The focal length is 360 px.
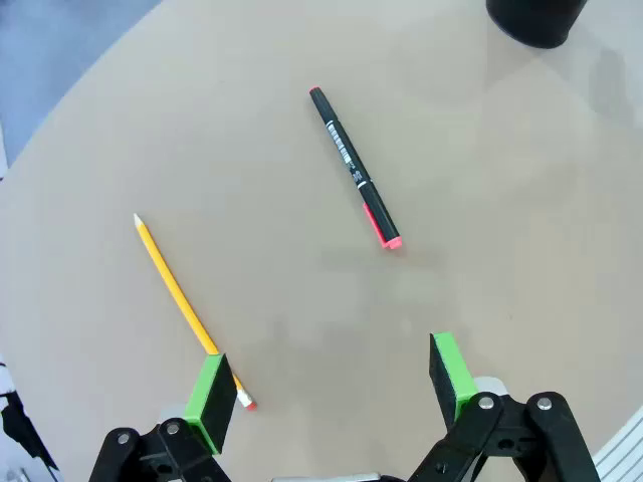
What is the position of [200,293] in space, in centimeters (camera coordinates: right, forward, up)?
(-9.4, 26.6, -3.5)

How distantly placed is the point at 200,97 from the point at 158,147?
5.6 cm

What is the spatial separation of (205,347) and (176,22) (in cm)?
31.6

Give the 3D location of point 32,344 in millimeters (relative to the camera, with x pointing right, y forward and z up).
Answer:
(-316, 294, -106)

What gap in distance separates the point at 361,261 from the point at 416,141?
0.096m

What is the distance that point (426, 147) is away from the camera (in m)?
0.250

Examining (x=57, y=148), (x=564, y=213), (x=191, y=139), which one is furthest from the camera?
(x=57, y=148)

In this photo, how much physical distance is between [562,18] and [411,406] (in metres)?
0.315

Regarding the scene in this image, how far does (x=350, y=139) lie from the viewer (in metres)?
0.260

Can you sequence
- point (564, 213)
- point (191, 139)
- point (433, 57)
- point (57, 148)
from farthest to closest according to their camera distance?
1. point (57, 148)
2. point (191, 139)
3. point (433, 57)
4. point (564, 213)

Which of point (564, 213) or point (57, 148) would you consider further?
point (57, 148)

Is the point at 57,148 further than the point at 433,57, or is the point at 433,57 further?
the point at 57,148

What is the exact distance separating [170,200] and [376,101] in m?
0.181

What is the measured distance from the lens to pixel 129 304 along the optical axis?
27.6cm

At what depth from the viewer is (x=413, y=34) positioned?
0.852ft

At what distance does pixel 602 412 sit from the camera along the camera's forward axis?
0.204m

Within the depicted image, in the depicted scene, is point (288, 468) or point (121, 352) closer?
point (288, 468)

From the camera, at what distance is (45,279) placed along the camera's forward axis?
29.7 cm

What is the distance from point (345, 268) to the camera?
9.86 inches

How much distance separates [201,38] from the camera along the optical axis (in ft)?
0.962

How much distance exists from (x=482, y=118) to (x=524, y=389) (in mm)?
201

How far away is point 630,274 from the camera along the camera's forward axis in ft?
0.695

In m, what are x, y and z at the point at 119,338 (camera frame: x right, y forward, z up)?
(-0.177, 0.275, -0.079)
